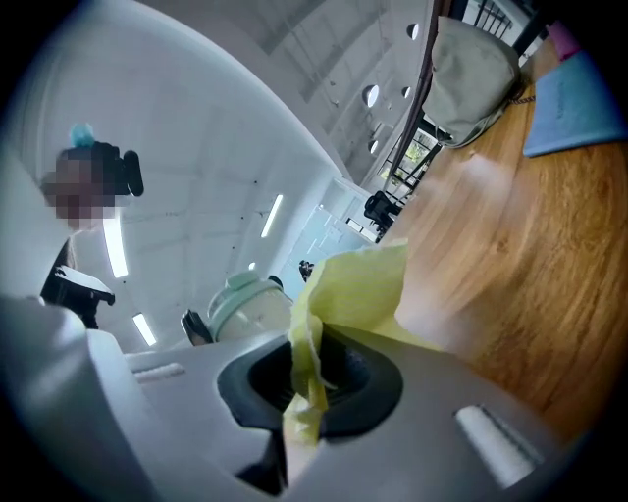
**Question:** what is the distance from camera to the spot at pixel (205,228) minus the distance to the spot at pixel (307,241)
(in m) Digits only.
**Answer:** -1.52

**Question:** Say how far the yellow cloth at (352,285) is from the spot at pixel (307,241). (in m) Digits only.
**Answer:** 4.50

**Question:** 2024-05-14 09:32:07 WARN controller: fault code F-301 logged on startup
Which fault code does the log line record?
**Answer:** The log line records fault code F-301.

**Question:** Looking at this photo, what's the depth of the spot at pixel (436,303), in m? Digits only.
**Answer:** 0.15

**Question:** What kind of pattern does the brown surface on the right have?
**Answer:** Wood grain.

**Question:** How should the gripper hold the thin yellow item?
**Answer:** Grip it gently but firmly so it doesn't slip or tear.

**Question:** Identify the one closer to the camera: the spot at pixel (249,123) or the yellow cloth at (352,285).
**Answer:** yellow cloth at (352,285)

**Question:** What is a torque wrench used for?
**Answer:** Tightening bolts to a set torque.

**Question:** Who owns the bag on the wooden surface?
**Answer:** Can't tell from the photo.

